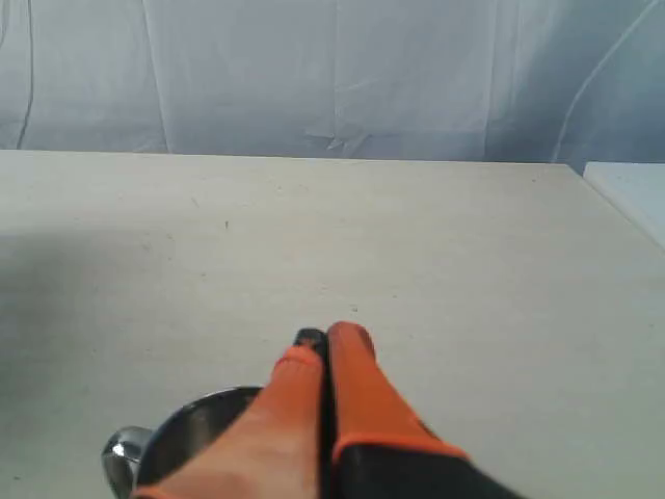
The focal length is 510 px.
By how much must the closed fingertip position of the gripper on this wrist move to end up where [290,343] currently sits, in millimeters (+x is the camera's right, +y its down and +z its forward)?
(-30, 53, 258)

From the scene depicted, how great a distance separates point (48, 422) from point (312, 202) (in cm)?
32.2

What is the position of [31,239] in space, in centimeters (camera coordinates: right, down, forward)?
(-27.9, 1.0, 48.1)

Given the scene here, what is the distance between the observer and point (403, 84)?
2.217 feet

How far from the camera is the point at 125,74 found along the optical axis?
684mm

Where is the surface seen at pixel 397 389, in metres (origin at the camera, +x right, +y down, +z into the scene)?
(0.045, 0.108, 0.347)

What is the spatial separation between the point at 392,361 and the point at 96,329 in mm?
220

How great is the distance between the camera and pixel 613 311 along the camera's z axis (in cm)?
42.2

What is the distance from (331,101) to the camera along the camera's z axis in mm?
690

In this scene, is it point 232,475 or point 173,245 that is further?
point 173,245

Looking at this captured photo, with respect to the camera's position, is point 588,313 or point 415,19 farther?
point 415,19

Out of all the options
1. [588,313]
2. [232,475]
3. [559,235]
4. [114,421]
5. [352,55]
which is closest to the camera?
[232,475]

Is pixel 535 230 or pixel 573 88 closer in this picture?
pixel 535 230

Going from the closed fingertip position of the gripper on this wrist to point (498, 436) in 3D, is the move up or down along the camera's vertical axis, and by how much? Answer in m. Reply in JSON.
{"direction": "down", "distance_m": 0.096}

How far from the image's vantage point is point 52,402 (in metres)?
0.328

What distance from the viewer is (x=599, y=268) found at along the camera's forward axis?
0.473 meters

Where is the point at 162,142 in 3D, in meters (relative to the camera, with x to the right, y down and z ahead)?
(-0.240, -0.122, 0.732)

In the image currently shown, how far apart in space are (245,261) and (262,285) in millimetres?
38

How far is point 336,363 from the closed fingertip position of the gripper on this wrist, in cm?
2.6

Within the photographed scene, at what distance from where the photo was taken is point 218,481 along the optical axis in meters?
0.060

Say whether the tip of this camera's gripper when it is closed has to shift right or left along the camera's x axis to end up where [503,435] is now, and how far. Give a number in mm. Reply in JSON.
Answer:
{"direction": "right", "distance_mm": 107}

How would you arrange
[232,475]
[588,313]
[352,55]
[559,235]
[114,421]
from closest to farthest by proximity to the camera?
[232,475] < [114,421] < [588,313] < [559,235] < [352,55]

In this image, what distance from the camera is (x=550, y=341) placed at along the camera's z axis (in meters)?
0.390

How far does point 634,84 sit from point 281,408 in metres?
0.748

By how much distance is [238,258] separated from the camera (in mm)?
467

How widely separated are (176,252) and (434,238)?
24.7 cm

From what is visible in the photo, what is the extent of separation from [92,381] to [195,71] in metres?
0.455
